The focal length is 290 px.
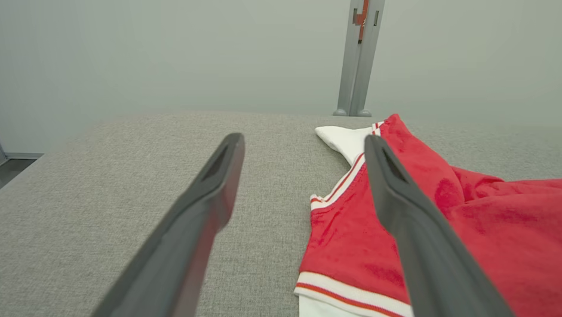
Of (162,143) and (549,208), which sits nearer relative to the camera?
(549,208)

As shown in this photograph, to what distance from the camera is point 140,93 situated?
767 mm

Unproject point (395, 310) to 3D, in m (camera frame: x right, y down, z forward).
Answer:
(0.078, 0.103, 0.204)

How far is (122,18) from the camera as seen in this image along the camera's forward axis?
25.99 inches

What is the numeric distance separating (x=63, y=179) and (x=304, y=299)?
291 mm

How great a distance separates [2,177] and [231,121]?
0.82 meters

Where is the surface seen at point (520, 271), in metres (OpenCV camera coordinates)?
(0.167, 0.080, 0.199)

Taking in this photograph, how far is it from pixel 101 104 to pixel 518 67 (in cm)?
112.0

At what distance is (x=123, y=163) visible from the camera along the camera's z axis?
348 mm

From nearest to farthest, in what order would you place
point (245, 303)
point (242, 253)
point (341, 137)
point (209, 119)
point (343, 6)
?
point (245, 303)
point (242, 253)
point (341, 137)
point (209, 119)
point (343, 6)

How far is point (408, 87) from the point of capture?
2.469ft

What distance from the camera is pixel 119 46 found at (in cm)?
69.7

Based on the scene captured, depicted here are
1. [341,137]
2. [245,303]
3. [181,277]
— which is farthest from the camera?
[341,137]

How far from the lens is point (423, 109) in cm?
79.0

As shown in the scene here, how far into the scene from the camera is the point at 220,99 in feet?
2.55

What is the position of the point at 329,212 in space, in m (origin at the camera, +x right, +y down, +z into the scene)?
(0.045, 0.048, 0.269)

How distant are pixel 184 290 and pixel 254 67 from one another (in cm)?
71.0

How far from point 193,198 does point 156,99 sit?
781 millimetres

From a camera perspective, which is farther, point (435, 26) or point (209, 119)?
point (435, 26)

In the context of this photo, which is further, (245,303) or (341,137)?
(341,137)

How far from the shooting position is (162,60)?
71.8cm

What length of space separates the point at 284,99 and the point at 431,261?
73.4 centimetres

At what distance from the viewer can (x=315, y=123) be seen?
439 mm
